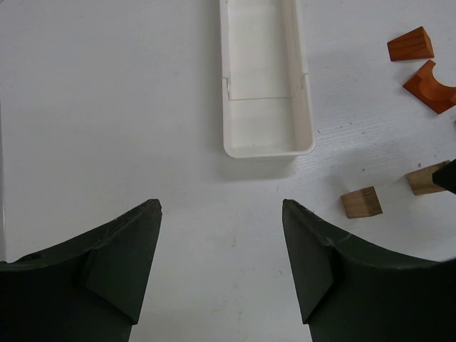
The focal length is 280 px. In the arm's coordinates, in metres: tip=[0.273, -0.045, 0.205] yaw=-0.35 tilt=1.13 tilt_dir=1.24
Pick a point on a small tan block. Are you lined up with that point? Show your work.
Small tan block: at (361, 203)
Spot straight below the gripper: (232, 226)
Gap right in the picture ≈ 0.138 m
Gap up in the picture ≈ 0.018 m
Picture right, in the arm's axes = (cos(yaw), sin(yaw)) = (cos(-0.35), sin(-0.35)) = (0.939, -0.343)
Picture up, in the arm's axes = (-sin(yaw), cos(yaw)) = (0.343, 0.939)
Move = gap right × picture right + gap up × picture up = 0.138 × (0.939, -0.343) + 0.018 × (0.343, 0.939) = (0.136, -0.030) m
Target = tip + move = (0.273, -0.045) + (0.136, -0.030) = (0.409, -0.075) m
Length of the move = √(0.136² + (-0.030)²) = 0.139 m
Lined up (within 0.02 m)? 0.139 ≥ 0.02, so no
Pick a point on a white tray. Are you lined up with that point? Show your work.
White tray: at (268, 122)
Spot straight below the gripper: (232, 226)
Gap right in the picture ≈ 0.049 m
Gap up in the picture ≈ 0.132 m
Picture right, in the arm's axes = (cos(yaw), sin(yaw)) = (cos(-0.35), sin(-0.35)) = (0.939, -0.343)
Picture up, in the arm's axes = (-sin(yaw), cos(yaw)) = (0.343, 0.939)
Move = gap right × picture right + gap up × picture up = 0.049 × (0.939, -0.343) + 0.132 × (0.343, 0.939) = (0.091, 0.107) m
Target = tip + move = (0.273, -0.045) + (0.091, 0.107) = (0.364, 0.062) m
Length of the move = √(0.091² + 0.107²) = 0.140 m
Lined up (within 0.02 m)? 0.140 ≥ 0.02, so no
